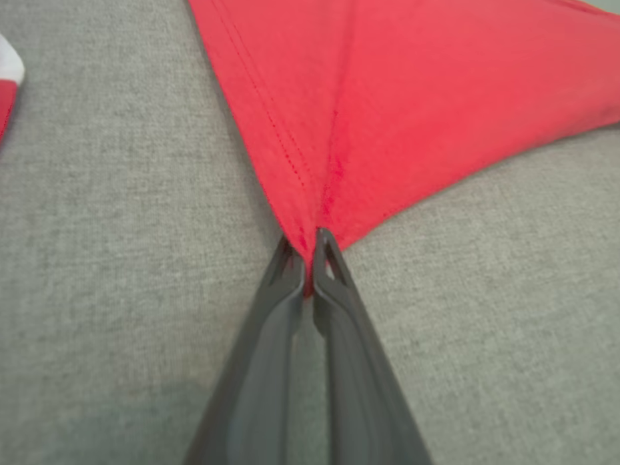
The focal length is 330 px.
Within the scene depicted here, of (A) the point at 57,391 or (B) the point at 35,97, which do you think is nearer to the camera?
(A) the point at 57,391

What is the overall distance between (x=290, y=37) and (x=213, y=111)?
0.059 meters

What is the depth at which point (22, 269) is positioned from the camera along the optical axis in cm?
7.2

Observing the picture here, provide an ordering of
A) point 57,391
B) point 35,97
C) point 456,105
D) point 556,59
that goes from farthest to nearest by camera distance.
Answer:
point 556,59, point 456,105, point 35,97, point 57,391

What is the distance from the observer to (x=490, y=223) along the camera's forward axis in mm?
124

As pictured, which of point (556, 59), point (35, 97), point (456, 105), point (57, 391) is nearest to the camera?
point (57, 391)

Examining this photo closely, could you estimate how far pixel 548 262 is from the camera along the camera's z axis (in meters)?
0.125

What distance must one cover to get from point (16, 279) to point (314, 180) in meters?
0.082

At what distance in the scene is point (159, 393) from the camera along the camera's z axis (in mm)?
72

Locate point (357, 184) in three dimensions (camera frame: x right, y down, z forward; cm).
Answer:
(1.7, -1.7, 11.6)

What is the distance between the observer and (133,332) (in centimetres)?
7.5

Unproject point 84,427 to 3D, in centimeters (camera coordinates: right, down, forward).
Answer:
(-4.7, 4.0, 6.5)

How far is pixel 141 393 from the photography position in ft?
0.232

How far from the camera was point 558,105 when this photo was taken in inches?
6.55

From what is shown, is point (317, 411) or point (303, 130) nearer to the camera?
point (317, 411)

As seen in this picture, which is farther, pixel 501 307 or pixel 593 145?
pixel 593 145

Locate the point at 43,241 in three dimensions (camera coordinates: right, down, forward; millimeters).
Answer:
(-65, 2, 76)

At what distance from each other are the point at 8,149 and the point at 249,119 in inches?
2.76

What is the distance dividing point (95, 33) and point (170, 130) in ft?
0.176

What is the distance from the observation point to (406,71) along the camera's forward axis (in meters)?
0.155

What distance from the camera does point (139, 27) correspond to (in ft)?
0.388

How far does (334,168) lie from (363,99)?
0.142 ft

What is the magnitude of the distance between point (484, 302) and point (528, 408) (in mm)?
32
